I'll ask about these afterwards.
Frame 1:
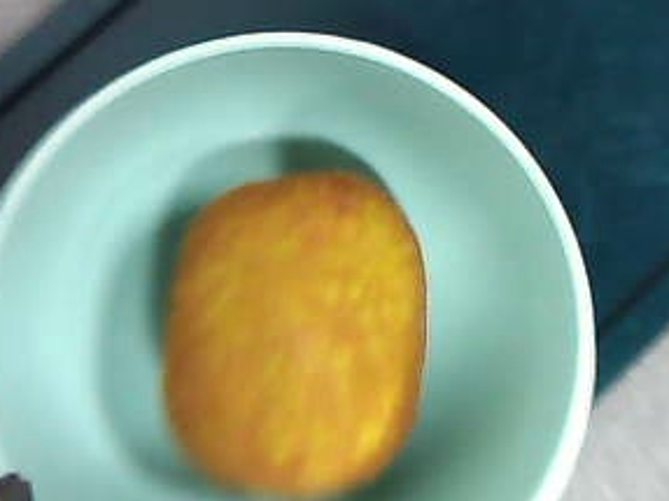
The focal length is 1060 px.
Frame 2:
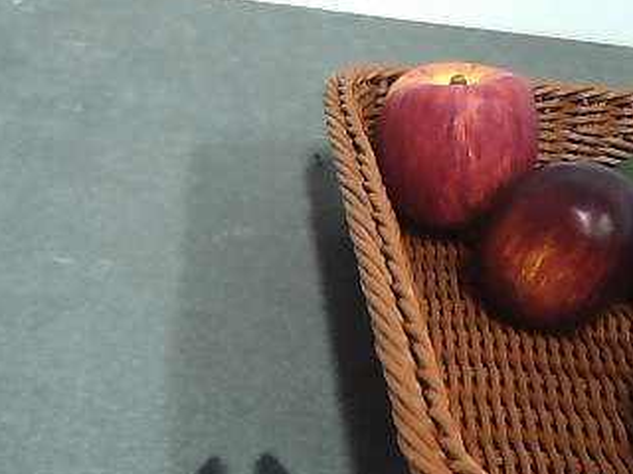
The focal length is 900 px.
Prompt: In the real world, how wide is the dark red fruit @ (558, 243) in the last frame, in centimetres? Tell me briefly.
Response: Close to 5.6 centimetres.

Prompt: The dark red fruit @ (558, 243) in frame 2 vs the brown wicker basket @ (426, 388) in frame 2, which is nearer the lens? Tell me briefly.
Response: Should be the brown wicker basket.

